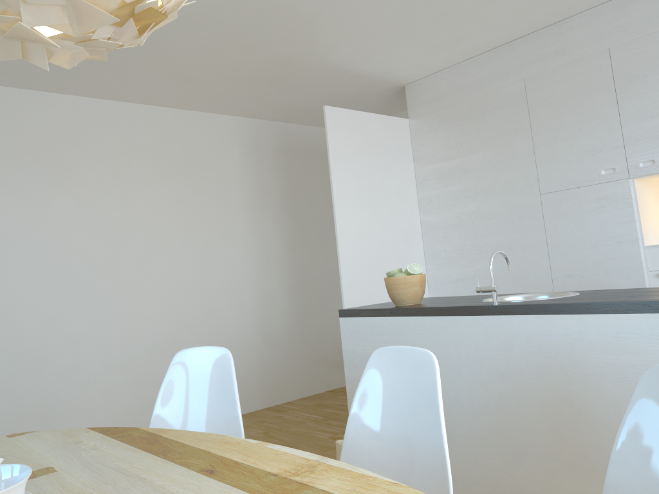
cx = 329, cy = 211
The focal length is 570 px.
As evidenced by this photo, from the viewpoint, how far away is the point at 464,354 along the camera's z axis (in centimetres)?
235

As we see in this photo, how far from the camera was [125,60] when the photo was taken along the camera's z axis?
3861 millimetres

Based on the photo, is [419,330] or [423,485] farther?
[419,330]

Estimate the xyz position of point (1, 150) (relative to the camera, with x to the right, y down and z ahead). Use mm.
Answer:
(-2323, -432, 4035)

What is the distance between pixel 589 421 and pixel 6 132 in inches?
159

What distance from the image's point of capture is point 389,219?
4.58 m

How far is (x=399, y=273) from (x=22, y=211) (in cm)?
286

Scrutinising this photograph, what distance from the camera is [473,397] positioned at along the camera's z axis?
2316 millimetres

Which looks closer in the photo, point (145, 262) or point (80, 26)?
point (80, 26)

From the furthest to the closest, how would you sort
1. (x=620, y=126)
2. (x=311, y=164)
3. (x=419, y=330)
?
(x=311, y=164)
(x=620, y=126)
(x=419, y=330)

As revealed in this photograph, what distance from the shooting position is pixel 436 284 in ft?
15.4

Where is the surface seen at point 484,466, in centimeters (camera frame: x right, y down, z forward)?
(62, 102, 228)

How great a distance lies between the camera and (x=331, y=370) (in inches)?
224

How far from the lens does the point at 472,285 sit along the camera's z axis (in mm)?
4440

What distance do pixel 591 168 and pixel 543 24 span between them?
41.7 inches

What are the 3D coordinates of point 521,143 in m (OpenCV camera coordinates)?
(1.39, -0.49, 4.13)

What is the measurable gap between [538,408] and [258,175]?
12.5 feet

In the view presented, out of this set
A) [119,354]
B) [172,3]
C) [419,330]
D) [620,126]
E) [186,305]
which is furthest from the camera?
[186,305]

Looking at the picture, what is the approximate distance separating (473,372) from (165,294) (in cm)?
304

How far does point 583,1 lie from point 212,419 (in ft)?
10.9

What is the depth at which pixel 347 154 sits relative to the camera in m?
4.38

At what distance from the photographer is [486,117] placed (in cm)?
435

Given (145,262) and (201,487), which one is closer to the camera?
(201,487)
